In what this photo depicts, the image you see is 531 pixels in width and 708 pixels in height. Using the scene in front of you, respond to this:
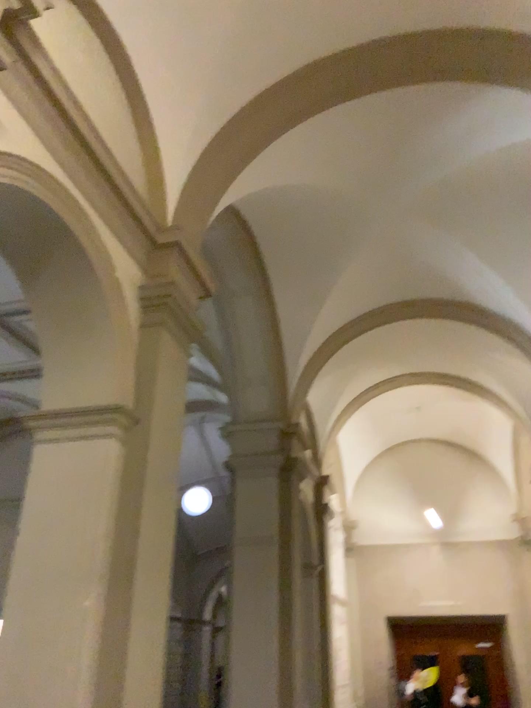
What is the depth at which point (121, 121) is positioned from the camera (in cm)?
455

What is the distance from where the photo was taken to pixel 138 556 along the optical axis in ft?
12.3

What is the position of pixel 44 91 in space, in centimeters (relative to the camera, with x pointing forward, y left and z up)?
(333, 125, 147)

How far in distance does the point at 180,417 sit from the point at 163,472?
0.51 metres

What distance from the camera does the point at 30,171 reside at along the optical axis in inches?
128

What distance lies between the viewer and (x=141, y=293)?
4301mm

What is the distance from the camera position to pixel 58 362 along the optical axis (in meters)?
4.09

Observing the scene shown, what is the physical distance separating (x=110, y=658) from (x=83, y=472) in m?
1.09

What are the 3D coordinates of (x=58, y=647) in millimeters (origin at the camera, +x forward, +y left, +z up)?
(3285, 1155, -1634)

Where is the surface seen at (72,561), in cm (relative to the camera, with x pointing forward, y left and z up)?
(350, 115, -123)

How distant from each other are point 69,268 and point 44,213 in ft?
1.60

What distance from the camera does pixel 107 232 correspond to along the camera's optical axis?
4.03 meters

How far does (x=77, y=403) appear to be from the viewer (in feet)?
13.2

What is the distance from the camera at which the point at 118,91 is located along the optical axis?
14.9 ft

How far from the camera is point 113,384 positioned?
4004 mm
